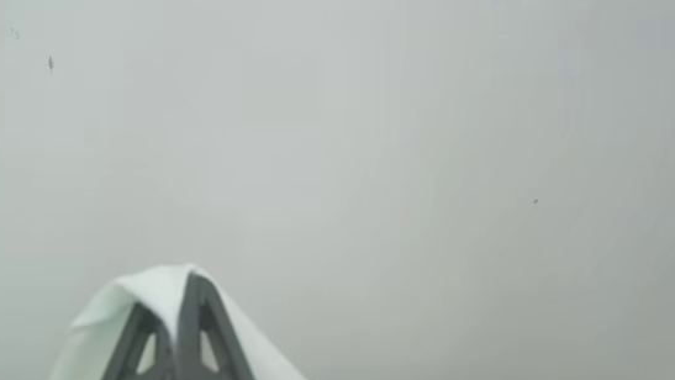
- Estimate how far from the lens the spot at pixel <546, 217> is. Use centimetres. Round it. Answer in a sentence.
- It's about 80 cm away.
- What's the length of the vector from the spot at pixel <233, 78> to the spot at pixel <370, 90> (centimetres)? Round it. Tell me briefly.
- Close to 14 cm.
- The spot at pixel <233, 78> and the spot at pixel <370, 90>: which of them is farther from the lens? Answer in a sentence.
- The spot at pixel <370, 90> is further.
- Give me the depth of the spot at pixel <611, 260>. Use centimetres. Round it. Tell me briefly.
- Roughly 89 cm.
